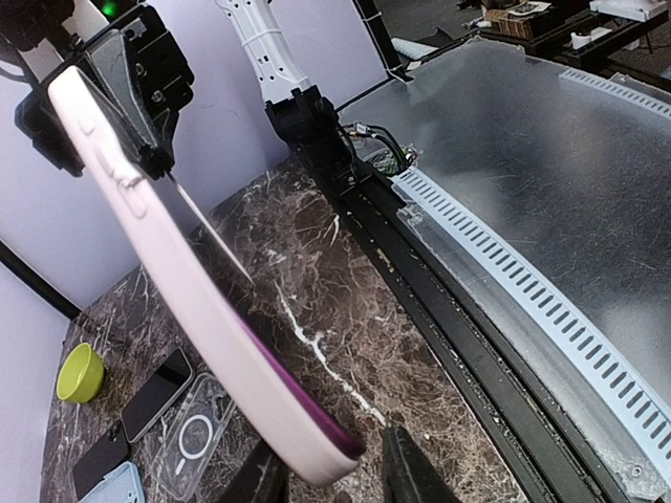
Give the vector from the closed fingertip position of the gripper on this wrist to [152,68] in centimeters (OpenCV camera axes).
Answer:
(-9.9, -15.6, 7.3)

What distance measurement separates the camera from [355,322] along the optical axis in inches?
14.50

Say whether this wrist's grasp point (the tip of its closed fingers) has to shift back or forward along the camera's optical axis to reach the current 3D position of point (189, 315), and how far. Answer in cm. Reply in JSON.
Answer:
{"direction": "back", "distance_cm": 1.7}

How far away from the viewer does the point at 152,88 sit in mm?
167

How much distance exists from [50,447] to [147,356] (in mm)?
310

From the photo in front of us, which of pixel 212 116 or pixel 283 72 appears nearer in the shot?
pixel 283 72

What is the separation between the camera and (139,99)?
0.133 metres

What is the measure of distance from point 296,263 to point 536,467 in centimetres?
36.7

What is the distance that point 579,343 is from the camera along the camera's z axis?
240 mm

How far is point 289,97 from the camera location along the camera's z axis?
1.535 ft

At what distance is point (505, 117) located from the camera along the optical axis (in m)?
0.471

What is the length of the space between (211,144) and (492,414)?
68.6 cm

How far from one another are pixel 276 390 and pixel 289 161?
647 millimetres

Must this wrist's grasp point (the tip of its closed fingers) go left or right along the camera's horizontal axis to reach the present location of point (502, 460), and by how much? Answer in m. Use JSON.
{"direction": "right", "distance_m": 0.129}

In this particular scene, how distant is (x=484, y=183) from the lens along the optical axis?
406 mm

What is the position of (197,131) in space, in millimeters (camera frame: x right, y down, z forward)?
(-265, -248, 677)

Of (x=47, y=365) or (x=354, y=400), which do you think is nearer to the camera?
(x=354, y=400)

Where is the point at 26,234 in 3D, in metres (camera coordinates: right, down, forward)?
(-0.732, -0.044, 0.664)

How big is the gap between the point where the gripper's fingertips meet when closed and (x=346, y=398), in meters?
0.238

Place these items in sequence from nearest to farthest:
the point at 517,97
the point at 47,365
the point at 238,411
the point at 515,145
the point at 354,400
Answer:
the point at 354,400
the point at 238,411
the point at 515,145
the point at 517,97
the point at 47,365

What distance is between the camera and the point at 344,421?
0.300m

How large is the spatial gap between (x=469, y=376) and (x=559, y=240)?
0.164 meters

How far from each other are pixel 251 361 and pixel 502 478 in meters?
0.243

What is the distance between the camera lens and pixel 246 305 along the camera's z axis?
467 mm

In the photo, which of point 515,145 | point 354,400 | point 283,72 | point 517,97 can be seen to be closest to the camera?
point 354,400

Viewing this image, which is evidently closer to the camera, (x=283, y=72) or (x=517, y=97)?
(x=283, y=72)

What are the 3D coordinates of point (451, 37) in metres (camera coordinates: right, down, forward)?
(1.123, -1.942, 2.717)
